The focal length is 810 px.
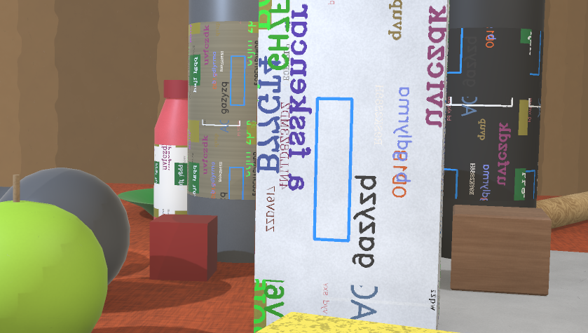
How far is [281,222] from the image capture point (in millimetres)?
327

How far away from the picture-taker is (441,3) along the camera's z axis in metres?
0.31

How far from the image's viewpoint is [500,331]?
363 millimetres

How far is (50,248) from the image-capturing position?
28.4cm

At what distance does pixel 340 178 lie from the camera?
321mm

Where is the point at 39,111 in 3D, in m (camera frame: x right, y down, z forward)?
(-0.834, -0.179, 2.667)

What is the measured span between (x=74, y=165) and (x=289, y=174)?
2521mm

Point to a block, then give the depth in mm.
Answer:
[500, 249], 435 mm

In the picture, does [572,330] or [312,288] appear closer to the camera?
[312,288]

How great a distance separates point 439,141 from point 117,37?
2.58m

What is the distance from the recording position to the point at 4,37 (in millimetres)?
2596

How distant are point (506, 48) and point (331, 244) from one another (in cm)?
24.9

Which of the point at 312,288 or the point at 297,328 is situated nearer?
the point at 297,328

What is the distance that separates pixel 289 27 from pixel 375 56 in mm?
36

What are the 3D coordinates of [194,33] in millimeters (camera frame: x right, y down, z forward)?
(-63, -85, 516)

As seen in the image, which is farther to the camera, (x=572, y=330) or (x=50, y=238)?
(x=572, y=330)

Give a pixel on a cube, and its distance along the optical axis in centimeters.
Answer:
(183, 247), 45.5 centimeters

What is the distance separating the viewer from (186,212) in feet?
1.93

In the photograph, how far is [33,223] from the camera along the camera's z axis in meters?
0.29
